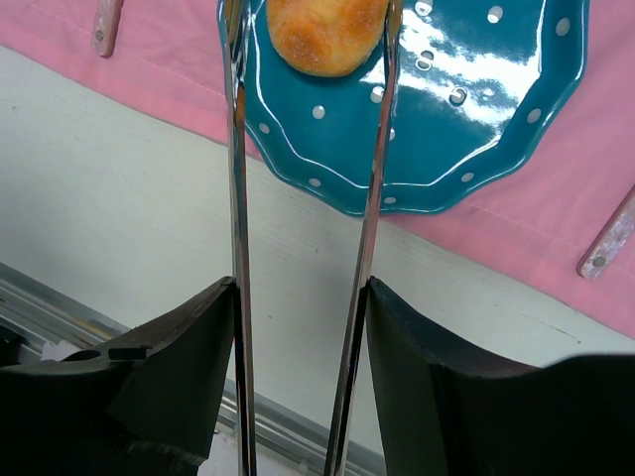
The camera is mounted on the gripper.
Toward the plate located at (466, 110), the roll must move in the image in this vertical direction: down.
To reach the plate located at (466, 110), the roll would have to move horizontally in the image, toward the right.
